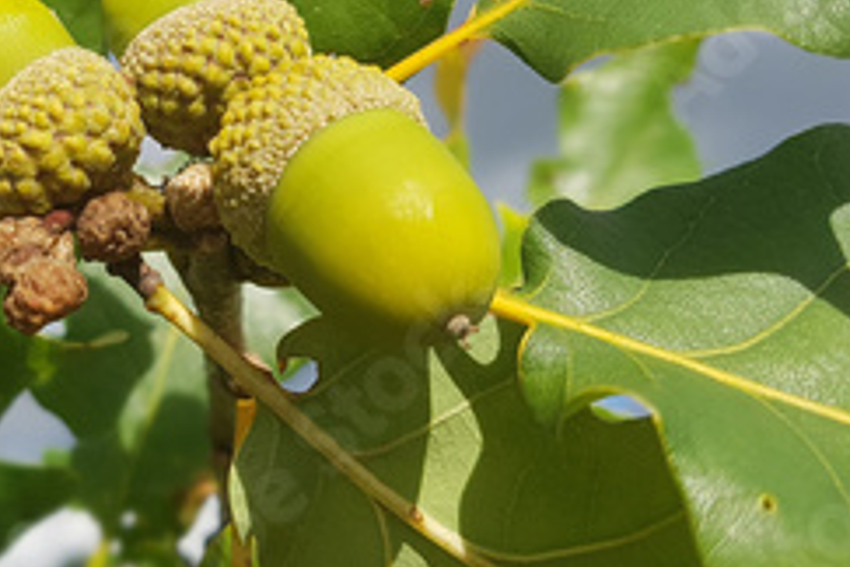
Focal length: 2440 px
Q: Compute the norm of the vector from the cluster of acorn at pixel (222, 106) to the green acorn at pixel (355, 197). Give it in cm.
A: 2.3 centimeters.
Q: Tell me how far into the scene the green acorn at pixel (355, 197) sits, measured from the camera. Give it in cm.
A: 16.6 centimeters.
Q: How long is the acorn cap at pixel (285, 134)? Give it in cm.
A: 1.5 centimeters.
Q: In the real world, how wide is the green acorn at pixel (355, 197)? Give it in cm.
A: 1.4 centimeters.
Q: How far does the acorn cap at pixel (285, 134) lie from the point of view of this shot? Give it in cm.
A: 17.6 centimeters.
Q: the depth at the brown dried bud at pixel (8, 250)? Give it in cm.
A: 17.9 centimeters.
